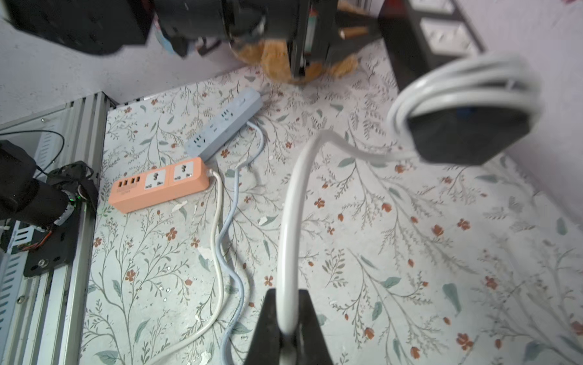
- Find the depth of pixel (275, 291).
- 8.2 cm
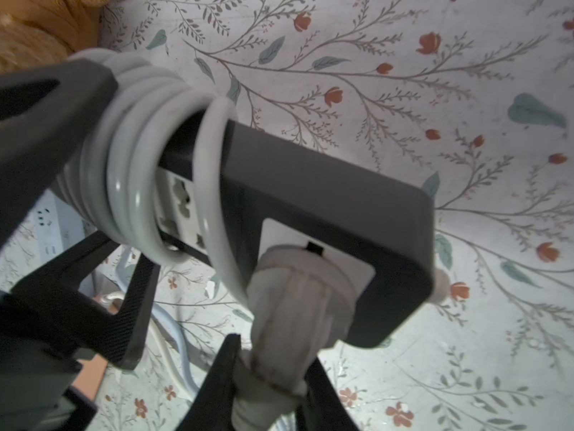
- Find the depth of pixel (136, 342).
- 9.7 cm
